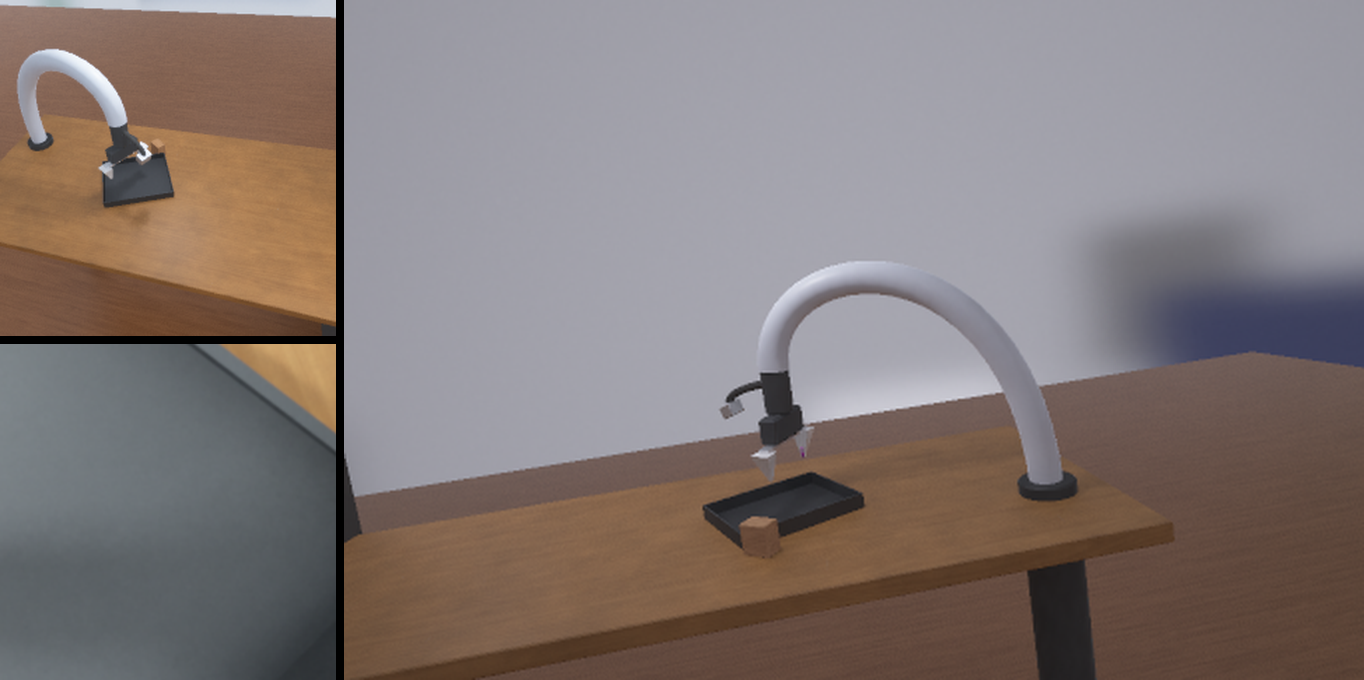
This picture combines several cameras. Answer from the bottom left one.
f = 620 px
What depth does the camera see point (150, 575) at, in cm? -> Roughly 18.1 cm.
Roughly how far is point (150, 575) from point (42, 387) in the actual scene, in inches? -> Roughly 2.4 in.
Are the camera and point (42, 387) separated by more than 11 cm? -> Yes.
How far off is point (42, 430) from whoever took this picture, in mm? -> Roughly 159 mm.
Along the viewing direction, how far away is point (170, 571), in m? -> Roughly 0.182 m.
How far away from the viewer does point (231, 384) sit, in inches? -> Roughly 6.5 in.
